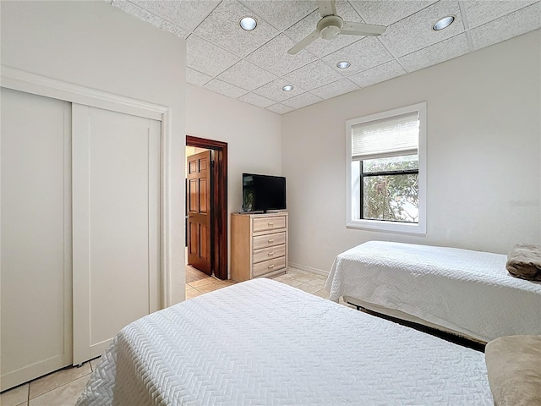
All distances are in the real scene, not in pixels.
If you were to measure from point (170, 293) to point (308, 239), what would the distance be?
8.23 ft

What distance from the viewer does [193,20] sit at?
215 centimetres

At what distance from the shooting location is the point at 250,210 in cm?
390

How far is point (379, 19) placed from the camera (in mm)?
2178

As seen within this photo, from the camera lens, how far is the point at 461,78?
2799 mm

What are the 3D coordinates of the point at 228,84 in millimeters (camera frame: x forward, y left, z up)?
(3400, 565, 1605)

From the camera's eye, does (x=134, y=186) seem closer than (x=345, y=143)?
Yes

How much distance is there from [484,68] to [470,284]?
2.30m

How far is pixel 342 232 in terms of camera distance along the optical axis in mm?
3826

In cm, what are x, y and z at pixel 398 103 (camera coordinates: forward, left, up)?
(327, -166, 129)

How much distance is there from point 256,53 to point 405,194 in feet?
8.43

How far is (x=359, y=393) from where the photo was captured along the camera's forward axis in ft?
2.52

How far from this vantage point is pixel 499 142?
8.50ft

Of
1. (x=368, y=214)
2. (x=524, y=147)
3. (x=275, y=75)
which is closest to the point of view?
(x=524, y=147)

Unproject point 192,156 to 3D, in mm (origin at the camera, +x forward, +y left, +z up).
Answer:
(4426, 1375, 810)

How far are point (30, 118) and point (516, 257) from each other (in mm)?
3608

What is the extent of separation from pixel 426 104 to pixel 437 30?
90 centimetres

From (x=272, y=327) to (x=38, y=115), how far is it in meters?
2.11

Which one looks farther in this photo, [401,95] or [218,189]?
[218,189]

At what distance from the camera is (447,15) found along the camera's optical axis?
2121 mm

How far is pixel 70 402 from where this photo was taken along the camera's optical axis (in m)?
1.58

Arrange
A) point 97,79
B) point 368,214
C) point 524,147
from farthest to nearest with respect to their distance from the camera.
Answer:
point 368,214
point 524,147
point 97,79

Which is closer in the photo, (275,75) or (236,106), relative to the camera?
(275,75)
